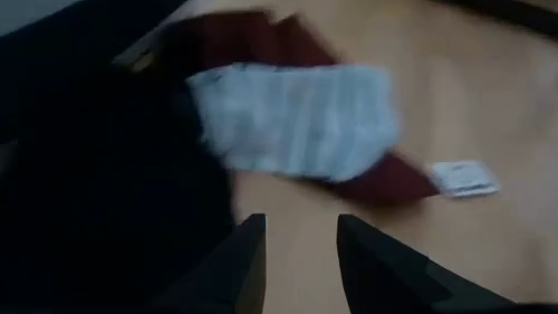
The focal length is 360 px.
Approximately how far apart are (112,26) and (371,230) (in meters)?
0.22

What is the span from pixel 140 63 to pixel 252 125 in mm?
123

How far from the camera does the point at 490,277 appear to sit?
231 millimetres

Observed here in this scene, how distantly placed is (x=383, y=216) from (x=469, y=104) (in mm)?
197

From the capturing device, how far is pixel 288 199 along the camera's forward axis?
0.24m

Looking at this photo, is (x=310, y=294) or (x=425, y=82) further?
(x=425, y=82)

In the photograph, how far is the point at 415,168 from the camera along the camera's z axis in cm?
26.8

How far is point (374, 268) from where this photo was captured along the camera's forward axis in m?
0.08

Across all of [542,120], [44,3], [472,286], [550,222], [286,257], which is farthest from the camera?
[542,120]

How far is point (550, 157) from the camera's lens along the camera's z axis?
337 mm

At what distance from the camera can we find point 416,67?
39.8cm

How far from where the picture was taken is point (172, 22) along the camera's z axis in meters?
0.31

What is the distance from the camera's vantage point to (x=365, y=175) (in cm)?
24.8

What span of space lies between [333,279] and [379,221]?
5.8 cm

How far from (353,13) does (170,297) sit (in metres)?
0.46

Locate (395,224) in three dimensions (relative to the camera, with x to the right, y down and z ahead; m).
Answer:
(0.079, 0.045, 0.244)

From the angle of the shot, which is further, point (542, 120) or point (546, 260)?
point (542, 120)

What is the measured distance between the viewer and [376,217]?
245mm

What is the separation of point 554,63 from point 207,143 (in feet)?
1.60

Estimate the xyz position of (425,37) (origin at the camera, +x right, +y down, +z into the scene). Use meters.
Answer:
(0.181, -0.147, 0.455)

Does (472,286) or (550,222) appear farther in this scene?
(550,222)

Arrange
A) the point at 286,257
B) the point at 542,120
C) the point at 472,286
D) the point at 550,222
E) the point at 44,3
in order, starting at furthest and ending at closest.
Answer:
the point at 542,120 → the point at 550,222 → the point at 286,257 → the point at 44,3 → the point at 472,286

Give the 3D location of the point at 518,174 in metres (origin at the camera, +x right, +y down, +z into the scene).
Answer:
(0.203, 0.015, 0.309)
